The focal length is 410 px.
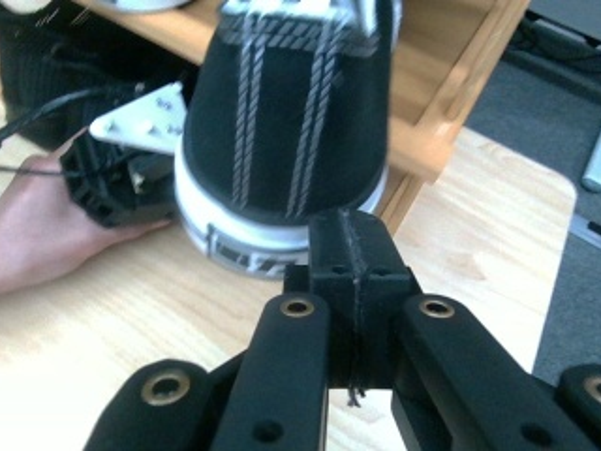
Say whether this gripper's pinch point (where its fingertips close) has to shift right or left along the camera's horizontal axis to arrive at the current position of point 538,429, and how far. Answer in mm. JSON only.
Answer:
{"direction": "right", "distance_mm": 19}

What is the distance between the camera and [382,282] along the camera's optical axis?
0.261 feet

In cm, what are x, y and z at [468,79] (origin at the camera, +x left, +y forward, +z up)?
(-8.0, 19.4, 7.0)

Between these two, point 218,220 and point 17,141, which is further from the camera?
point 17,141

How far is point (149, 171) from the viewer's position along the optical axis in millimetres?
267

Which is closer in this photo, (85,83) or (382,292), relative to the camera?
(382,292)

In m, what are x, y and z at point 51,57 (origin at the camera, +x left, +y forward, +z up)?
(0.171, 0.279, 0.116)

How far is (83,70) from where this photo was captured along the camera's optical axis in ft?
0.925

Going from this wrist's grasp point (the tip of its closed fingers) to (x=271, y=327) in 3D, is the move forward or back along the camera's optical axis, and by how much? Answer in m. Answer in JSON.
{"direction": "back", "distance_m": 0.045}

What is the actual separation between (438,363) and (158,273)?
0.319 metres

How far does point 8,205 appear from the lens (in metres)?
0.273

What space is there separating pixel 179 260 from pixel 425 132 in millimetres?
240

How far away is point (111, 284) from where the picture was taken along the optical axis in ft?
1.101

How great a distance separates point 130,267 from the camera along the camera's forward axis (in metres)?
0.345

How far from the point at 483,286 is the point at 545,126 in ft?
4.416

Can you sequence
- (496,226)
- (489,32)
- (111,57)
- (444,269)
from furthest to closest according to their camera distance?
1. (496,226)
2. (444,269)
3. (111,57)
4. (489,32)

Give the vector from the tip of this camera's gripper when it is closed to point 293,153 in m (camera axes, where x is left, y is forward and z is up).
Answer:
(0.011, 0.004, 0.027)

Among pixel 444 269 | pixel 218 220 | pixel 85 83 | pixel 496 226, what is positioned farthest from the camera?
pixel 496 226

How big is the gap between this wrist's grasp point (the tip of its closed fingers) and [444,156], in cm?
10.5

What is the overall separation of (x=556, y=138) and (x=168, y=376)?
167.5 centimetres

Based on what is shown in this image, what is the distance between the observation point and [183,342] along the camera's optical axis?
31.7 cm

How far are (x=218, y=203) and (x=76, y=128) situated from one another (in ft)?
0.792

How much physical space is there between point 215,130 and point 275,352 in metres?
0.092

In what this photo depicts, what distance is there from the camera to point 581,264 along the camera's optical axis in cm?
113.2

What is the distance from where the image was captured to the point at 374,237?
96 millimetres

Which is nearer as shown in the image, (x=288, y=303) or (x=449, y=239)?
(x=288, y=303)

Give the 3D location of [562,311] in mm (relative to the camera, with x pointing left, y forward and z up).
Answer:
(-677, 1046, -221)
